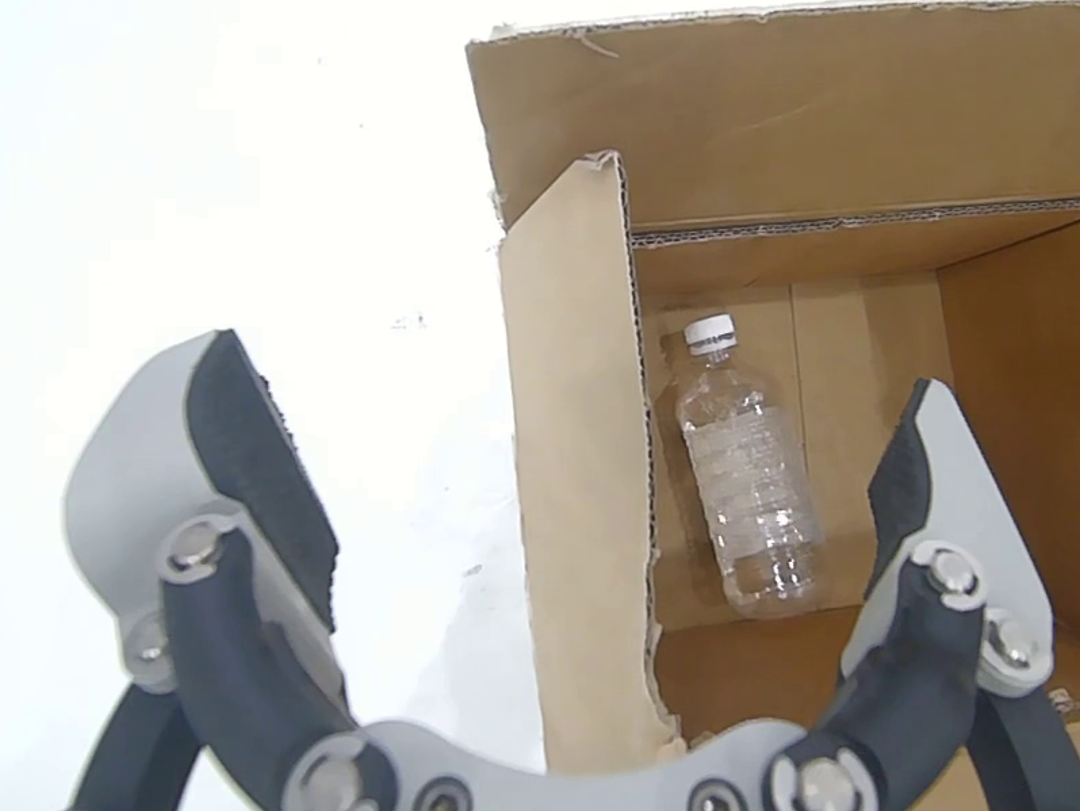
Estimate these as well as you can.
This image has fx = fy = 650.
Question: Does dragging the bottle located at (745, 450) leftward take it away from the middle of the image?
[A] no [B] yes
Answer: A

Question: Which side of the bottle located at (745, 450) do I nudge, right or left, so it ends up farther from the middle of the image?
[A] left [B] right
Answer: A

